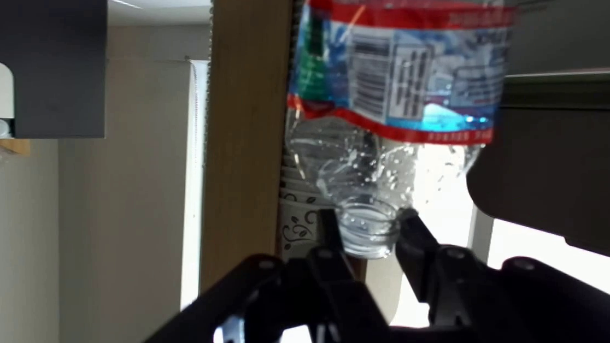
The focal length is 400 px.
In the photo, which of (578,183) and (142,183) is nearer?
(578,183)

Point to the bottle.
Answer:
(392, 75)

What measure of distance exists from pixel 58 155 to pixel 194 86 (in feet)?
2.79

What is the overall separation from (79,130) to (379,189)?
82.1cm

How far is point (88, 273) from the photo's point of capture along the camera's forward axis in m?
1.69

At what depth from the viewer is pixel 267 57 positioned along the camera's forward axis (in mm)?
353

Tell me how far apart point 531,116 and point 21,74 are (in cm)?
77.2

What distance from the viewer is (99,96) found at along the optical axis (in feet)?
2.77

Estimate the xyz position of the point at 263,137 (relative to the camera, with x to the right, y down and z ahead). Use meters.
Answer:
(-0.038, -0.031, 0.365)

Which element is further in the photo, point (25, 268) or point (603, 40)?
point (25, 268)

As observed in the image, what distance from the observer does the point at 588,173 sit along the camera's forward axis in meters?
0.30

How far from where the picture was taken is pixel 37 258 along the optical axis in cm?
170.9

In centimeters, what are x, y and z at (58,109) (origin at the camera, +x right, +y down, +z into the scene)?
(-46.9, -11.8, 75.8)

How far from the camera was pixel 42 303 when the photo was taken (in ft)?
5.78

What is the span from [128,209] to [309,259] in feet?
5.13

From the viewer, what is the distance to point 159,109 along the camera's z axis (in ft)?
4.42

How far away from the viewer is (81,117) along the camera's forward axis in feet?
2.65

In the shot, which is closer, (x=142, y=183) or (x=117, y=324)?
(x=142, y=183)
